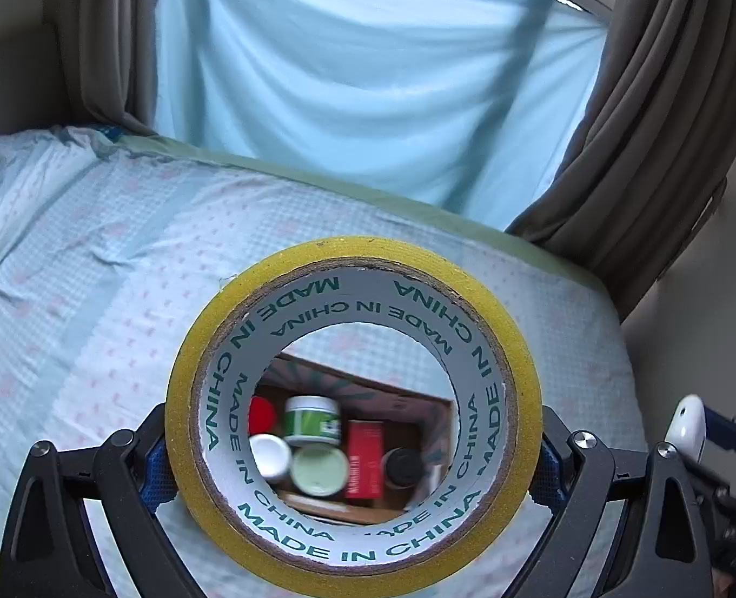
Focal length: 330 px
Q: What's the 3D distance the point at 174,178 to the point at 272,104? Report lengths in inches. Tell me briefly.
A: As the crow flies, the point at 174,178 to the point at 272,104 is 15.7 in.
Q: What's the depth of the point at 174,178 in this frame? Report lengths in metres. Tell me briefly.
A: From the lens, the point at 174,178 is about 0.655 m away.
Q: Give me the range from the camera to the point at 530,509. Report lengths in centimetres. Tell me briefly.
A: The point at 530,509 sits 40.7 cm from the camera.
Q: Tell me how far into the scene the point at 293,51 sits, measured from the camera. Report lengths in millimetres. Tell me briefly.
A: The distance from the camera to the point at 293,51 is 716 mm.
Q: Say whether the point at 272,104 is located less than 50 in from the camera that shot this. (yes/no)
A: yes
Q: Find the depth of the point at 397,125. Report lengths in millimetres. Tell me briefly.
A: The distance from the camera to the point at 397,125 is 852 mm.
